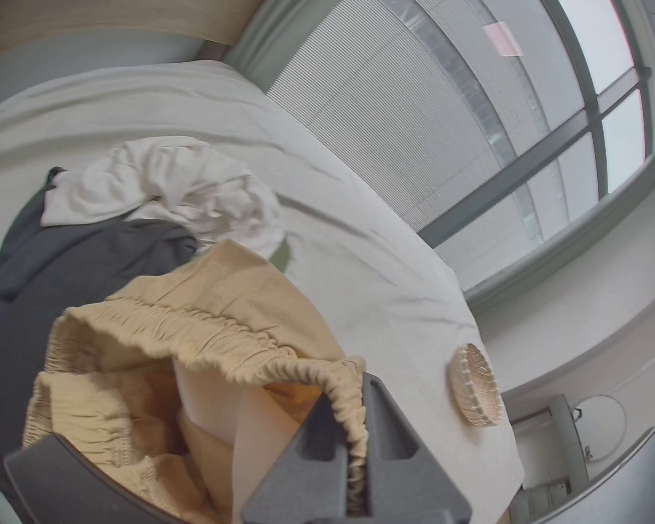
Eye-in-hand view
I'm trying to tell which is farther from the camera, the surface at <303, 182> or the surface at <509, 255>. the surface at <509, 255>
Give the depth of the surface at <435, 239> relative to the camera. [centimeters] 137.5 centimeters
In terms of distance from the camera, does the surface at <466, 123> exceed the surface at <448, 396>? yes
Please report the distance between the lens and the surface at <529, 328>. [centimeters] 139.0 centimeters
The surface at <466, 123> and the surface at <435, 239>: distance, in centimeters? 76.9 centimeters
From the camera, how far is the surface at <356, 207>, in centimeters? 75.8 centimeters
How far off is the surface at <356, 207> from the surface at <448, 396>, in centimeters? 66.4 centimeters
